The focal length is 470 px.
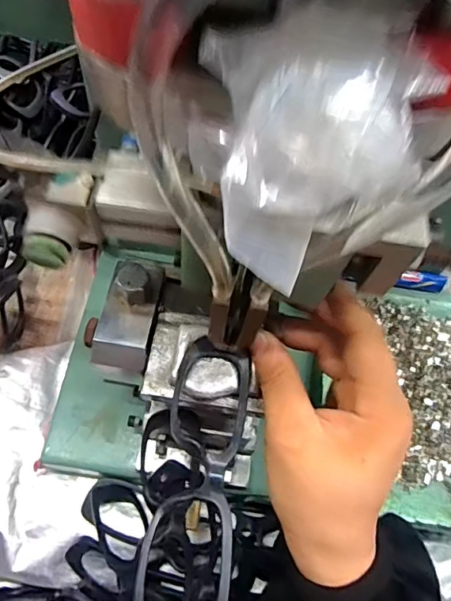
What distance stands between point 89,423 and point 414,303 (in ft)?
1.026

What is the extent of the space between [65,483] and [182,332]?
0.768 feet

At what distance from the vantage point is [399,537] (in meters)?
0.281

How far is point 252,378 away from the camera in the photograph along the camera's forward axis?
269mm

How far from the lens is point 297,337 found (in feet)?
0.851

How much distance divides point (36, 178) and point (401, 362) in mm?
346

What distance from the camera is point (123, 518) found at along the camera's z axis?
0.410 m

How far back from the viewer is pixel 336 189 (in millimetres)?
117

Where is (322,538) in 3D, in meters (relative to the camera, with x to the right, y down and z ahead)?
(0.046, 0.112, 0.238)

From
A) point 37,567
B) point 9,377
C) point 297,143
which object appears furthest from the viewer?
point 9,377

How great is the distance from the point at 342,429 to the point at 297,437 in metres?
0.022

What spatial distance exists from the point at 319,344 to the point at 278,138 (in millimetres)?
162

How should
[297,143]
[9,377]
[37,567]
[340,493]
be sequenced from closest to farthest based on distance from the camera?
[297,143] < [340,493] < [37,567] < [9,377]

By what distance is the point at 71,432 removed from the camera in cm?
39.6

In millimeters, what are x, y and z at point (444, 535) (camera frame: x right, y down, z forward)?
(189, 201, 438)

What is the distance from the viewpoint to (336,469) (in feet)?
0.750

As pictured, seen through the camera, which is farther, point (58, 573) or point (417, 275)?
point (417, 275)

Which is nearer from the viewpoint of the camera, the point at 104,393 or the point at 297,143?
the point at 297,143

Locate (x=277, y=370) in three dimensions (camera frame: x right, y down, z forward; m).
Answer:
(0.027, 0.035, 0.251)

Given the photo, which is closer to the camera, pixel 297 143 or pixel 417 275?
pixel 297 143

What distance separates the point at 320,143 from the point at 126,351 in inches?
7.47

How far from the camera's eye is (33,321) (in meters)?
0.488

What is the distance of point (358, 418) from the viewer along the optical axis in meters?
0.232
